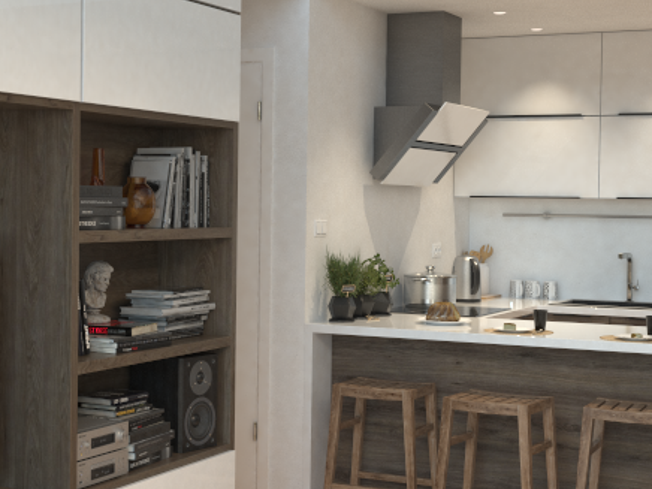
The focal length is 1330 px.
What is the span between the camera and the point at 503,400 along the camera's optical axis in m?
5.64

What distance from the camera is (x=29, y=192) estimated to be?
3.93 meters

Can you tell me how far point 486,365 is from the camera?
6019 millimetres

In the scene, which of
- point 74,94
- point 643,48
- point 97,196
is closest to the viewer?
point 74,94

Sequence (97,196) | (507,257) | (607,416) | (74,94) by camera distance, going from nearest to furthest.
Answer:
(74,94)
(97,196)
(607,416)
(507,257)

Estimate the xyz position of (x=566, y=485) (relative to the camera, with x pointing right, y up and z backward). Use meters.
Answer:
(1.05, -1.06, -5.88)

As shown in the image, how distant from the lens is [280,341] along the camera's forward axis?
6191 mm

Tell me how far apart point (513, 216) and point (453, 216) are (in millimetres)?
386

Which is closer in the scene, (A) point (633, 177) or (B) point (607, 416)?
(B) point (607, 416)

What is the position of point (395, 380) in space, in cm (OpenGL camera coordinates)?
(32, -63, -620)

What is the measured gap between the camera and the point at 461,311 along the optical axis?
690 cm

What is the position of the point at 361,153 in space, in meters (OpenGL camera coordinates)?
(0.17, 0.46, -6.70)

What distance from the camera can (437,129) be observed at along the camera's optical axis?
681cm

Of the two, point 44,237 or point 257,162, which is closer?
point 44,237

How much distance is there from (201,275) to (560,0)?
2.63m

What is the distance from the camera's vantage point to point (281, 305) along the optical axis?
6.18 metres

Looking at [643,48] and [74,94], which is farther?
[643,48]

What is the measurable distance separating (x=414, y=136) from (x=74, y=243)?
3.04 m

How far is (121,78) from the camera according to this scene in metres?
4.06

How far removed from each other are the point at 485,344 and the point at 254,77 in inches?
64.3

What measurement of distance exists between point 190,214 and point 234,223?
0.18 metres

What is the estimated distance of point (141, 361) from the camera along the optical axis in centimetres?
424

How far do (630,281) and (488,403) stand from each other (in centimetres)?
257
